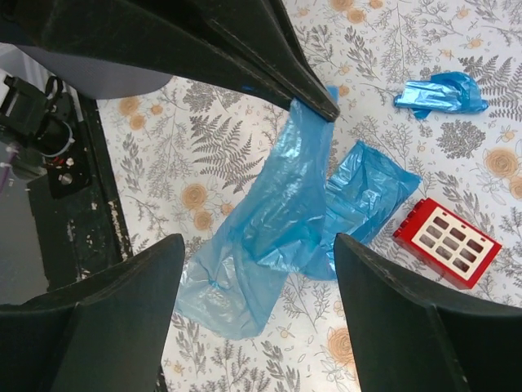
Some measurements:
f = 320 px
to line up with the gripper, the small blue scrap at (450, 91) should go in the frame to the left.
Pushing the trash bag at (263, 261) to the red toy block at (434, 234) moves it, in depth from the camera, farther
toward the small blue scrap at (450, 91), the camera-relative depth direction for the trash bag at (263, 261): farther
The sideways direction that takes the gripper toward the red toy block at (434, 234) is right.
